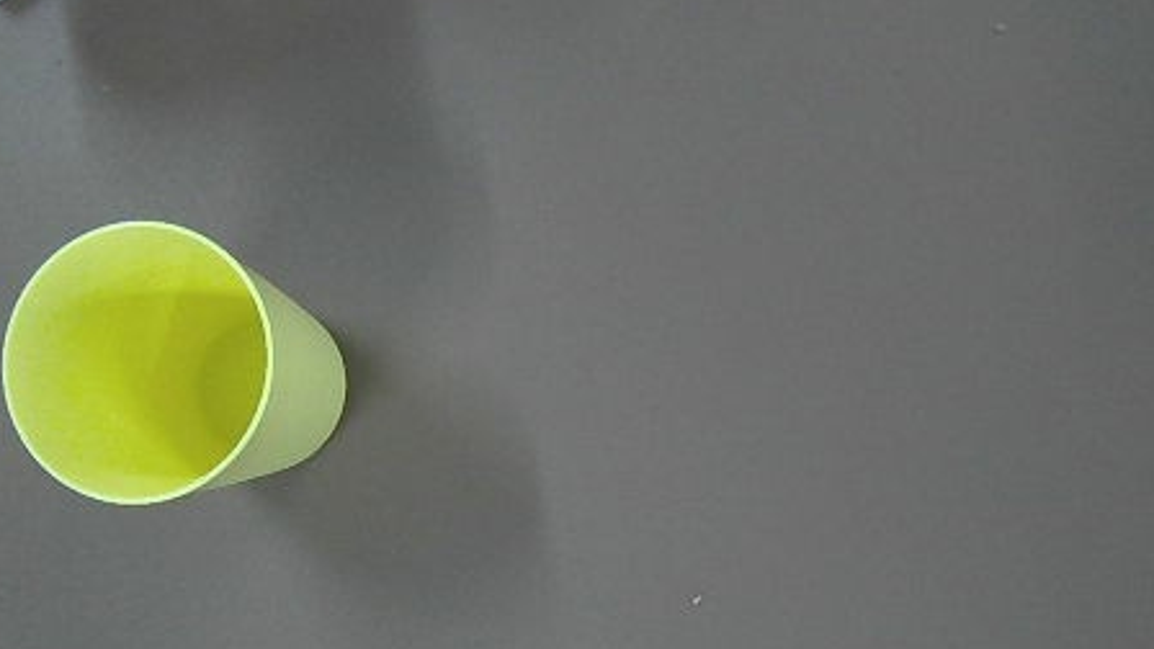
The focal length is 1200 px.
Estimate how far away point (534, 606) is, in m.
0.379
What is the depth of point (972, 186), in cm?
37.2
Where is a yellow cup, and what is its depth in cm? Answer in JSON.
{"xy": [163, 377], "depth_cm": 37.4}
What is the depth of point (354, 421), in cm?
38.8
